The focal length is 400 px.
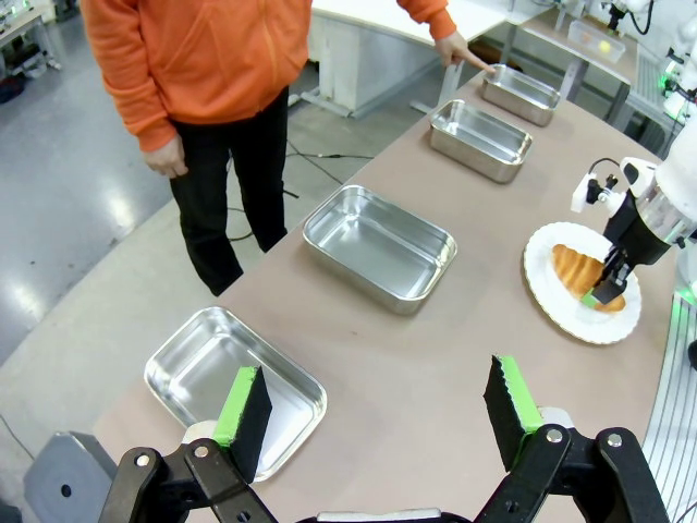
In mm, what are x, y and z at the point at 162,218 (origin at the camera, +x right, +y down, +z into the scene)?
(-904, -238, 1774)

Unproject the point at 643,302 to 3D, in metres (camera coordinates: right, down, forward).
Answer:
(0.497, 0.059, 0.534)

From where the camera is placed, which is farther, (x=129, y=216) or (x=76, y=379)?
(x=129, y=216)

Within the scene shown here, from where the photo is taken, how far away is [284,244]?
0.551 m

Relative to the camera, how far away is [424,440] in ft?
1.358

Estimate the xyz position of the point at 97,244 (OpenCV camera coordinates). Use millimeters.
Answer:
(-1230, -111, 1669)

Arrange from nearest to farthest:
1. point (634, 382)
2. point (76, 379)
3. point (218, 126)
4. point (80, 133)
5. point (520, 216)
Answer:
1. point (634, 382)
2. point (520, 216)
3. point (218, 126)
4. point (76, 379)
5. point (80, 133)

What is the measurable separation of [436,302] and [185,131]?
24.97 inches

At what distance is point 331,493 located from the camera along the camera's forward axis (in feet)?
1.236

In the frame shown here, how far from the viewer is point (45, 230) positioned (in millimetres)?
1694

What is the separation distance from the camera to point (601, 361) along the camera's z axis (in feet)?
1.553

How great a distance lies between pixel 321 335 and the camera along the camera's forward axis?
485mm

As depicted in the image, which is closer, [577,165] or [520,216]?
[520,216]

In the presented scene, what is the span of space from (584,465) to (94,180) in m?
2.445

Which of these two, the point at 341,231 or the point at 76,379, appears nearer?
the point at 341,231

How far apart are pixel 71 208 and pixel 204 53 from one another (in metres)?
1.755

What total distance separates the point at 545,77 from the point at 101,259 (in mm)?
3392

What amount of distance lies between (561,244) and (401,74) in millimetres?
2216

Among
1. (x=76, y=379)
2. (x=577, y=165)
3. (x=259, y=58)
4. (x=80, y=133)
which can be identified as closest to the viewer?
(x=259, y=58)

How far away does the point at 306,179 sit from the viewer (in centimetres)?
193.7

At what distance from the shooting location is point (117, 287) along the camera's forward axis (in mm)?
1550

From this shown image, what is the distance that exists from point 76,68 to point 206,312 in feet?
12.752

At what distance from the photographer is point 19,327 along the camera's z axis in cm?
137.6
